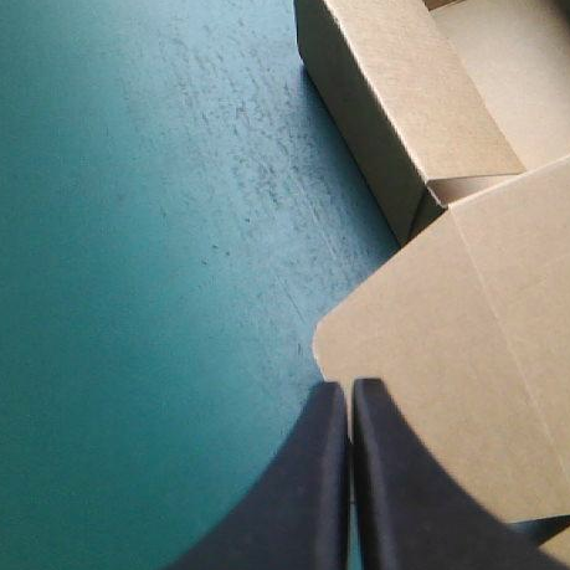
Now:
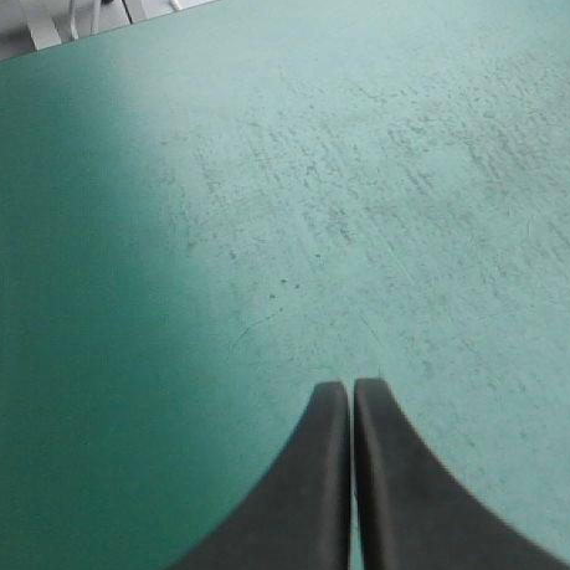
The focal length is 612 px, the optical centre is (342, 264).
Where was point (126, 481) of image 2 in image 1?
[81, 441]
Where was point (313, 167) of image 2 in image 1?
[243, 108]
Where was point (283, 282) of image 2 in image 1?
[214, 248]
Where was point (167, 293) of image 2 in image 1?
[100, 253]
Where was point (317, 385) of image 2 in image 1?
[245, 363]
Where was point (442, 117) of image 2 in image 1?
hidden
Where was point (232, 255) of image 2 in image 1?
[163, 212]
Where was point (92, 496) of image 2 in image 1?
[53, 454]
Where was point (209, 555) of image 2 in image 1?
on the gripper
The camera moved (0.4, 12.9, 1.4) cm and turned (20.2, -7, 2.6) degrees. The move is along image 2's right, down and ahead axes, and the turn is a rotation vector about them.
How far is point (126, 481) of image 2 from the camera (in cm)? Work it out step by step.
Match in image 1: (81, 441)
Lens distortion: small
Without the rotation = (81, 441) rotated by (-20.2, 7, -2.6) degrees = (141, 710)
Shift in y = 710 − 481 = 229 px
Pixels from centre = 710 − 264 = 446 px
Depth = (focal length × move down − pixels from centre × move ahead) / shift = (612 × 12.9 − 446 × 1.4) / 229 = (7894.8 − 624.4) / 229 = 7270.4 / 229 = 31.7 cm
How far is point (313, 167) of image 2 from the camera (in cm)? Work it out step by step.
Match in image 1: (243, 108)
Lens distortion: small
Without the rotation = (243, 108) rotated by (-20.2, 7, -2.6) degrees = (319, 331)
Shift in y = 331 − 167 = 164 px
Pixels from centre = 331 − 264 = 67 px
Depth = (focal length × move down − pixels from centre × move ahead) / shift = (612 × 12.9 − 67 × 1.4) / 164 = (7894.8 − 93.8) / 164 = 7801 / 164 = 47.6 cm
